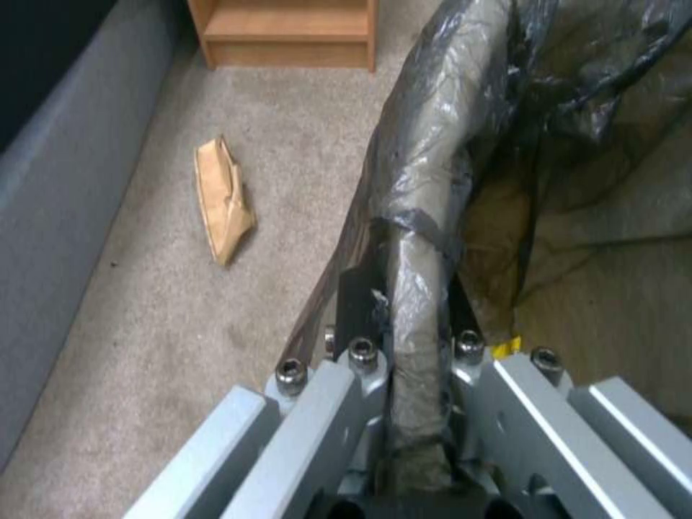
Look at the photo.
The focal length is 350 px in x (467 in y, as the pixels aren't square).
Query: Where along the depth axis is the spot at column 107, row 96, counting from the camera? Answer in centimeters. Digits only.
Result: 60.8
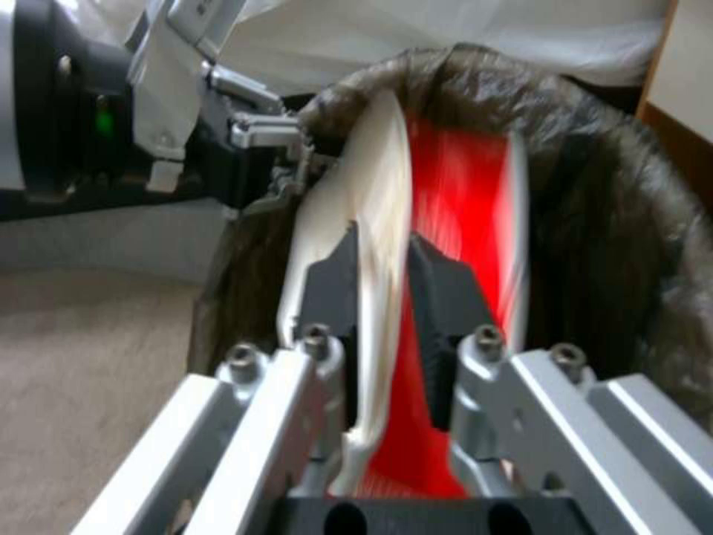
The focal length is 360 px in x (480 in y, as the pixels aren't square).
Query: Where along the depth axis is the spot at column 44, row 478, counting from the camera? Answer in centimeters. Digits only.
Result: 58.8
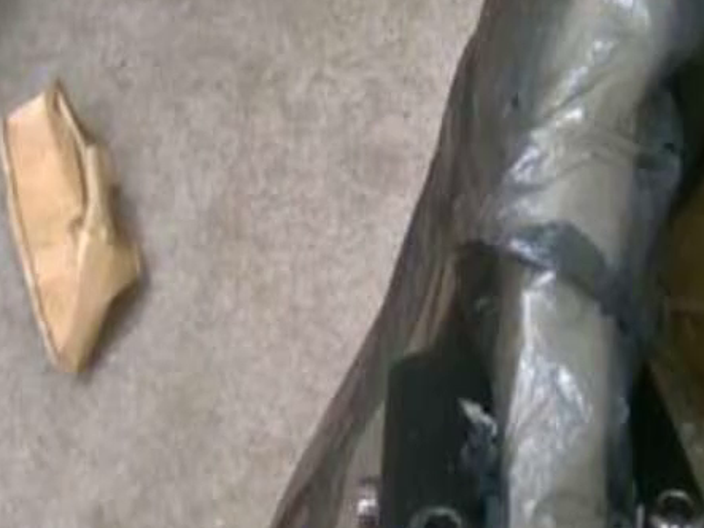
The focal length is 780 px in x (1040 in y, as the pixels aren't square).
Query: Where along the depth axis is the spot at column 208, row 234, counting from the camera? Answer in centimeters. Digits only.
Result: 64.5
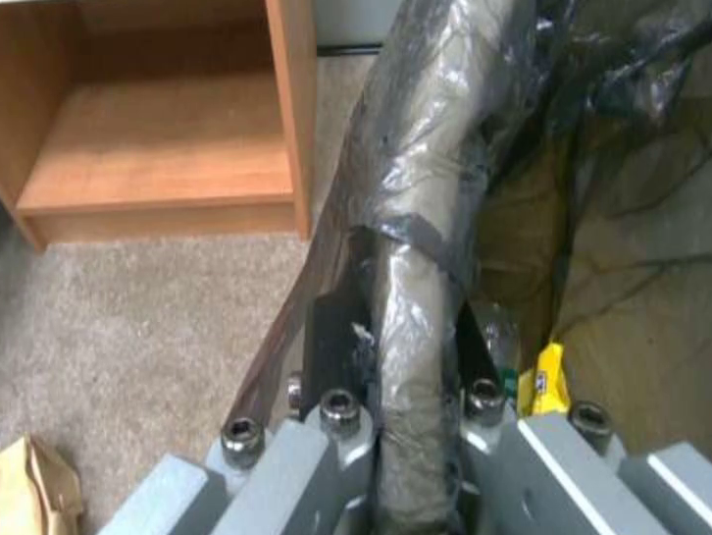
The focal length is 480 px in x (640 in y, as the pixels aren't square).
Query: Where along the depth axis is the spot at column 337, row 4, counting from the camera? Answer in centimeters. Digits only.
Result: 77.7
